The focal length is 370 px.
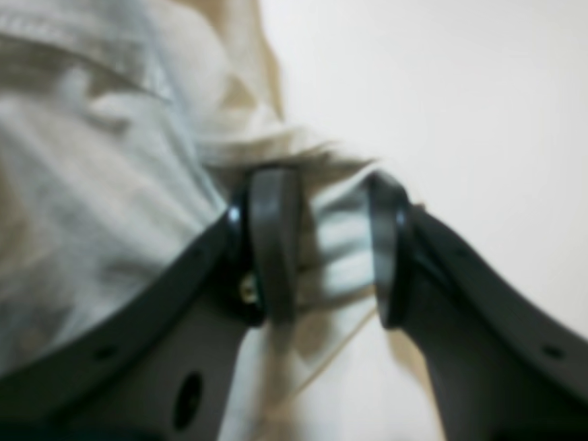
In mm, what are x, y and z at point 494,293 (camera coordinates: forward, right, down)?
(63, 36, 13)

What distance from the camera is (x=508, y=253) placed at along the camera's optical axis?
0.367 ft

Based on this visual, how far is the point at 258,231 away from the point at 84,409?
51 mm

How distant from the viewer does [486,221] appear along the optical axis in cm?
11.2

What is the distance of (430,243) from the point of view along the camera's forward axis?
0.259 feet

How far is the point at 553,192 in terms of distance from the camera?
0.361 feet

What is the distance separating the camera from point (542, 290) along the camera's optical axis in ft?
0.364

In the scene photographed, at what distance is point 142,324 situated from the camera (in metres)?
0.063

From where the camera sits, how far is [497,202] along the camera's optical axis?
112 millimetres

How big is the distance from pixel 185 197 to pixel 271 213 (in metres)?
0.037

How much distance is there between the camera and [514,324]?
55mm

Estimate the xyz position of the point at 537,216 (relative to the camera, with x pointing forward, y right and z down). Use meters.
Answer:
(0.111, 0.078, -0.001)

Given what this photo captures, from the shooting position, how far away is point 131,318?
0.213ft

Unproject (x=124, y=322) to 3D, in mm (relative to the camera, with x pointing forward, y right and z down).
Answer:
(64, -28, 17)
